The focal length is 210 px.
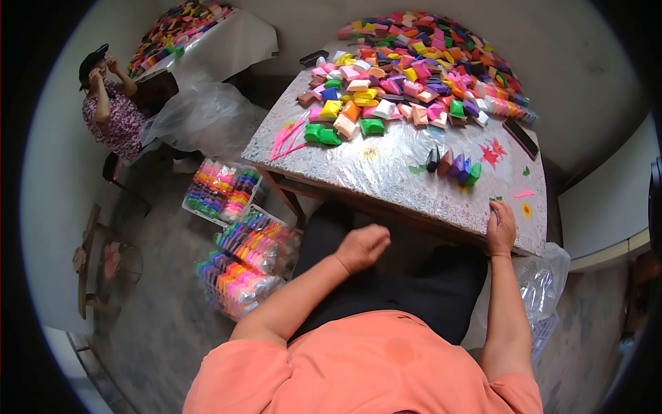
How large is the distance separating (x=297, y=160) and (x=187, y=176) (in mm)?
1205

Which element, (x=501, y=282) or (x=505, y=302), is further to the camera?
(x=501, y=282)

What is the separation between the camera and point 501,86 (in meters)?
0.62

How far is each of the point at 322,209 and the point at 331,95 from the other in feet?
1.13

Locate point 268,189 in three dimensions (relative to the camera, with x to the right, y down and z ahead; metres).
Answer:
(-0.422, -0.117, 1.150)

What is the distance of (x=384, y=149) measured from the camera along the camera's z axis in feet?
1.69

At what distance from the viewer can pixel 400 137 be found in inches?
20.57

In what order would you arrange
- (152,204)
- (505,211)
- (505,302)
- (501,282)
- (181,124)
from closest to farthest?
(505,302) < (501,282) < (505,211) < (181,124) < (152,204)

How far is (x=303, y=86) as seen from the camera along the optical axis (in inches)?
24.37

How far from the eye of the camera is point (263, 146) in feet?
1.78

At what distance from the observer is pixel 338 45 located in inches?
28.37

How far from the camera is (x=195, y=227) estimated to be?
1114 millimetres

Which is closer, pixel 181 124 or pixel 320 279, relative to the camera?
pixel 320 279

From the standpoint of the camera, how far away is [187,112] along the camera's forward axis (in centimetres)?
82.2

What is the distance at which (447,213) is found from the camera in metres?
0.45

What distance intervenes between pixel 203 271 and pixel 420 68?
1.01 metres

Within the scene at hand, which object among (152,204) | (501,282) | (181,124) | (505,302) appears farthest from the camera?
(152,204)

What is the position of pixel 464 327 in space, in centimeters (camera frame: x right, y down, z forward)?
(31.2, 30.1, 42.4)

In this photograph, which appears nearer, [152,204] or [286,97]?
[286,97]

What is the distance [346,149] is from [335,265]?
283mm

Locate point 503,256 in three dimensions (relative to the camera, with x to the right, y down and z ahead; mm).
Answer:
(371, 105, 381)

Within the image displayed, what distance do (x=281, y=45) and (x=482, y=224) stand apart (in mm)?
1413

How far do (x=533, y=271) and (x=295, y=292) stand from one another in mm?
872
